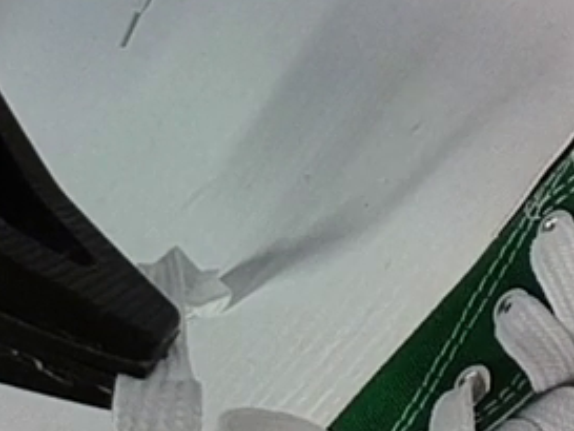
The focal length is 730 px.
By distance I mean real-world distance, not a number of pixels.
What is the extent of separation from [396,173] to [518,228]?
0.228 feet

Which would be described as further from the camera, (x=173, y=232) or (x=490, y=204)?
(x=173, y=232)

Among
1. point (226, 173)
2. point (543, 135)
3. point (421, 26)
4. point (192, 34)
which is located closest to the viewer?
point (543, 135)

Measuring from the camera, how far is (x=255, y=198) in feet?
0.813

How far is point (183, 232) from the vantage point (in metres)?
0.265

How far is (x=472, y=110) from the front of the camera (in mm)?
206

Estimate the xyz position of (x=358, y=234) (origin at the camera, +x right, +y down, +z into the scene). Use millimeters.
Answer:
(22, 6, 221)

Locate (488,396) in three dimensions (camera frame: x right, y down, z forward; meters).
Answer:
(0.040, 0.037, 0.140)

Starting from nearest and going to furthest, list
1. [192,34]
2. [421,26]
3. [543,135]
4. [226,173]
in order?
[543,135]
[421,26]
[226,173]
[192,34]

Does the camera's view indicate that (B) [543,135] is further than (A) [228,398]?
No

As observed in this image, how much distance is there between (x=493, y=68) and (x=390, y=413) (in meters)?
0.104

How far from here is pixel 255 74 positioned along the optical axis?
25.9cm

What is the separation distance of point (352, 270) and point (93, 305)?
13.6 centimetres

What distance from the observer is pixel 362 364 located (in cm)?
21.1

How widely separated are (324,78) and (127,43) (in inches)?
4.41

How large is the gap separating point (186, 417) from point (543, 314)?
0.075m

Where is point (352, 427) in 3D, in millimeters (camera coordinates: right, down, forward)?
(16, 50, 167)

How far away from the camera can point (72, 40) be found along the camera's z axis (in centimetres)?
33.5

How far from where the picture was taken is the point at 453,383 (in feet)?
0.496

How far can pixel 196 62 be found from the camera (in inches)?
10.99

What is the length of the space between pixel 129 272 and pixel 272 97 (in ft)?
0.507

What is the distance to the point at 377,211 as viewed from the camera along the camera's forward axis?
21.9 centimetres
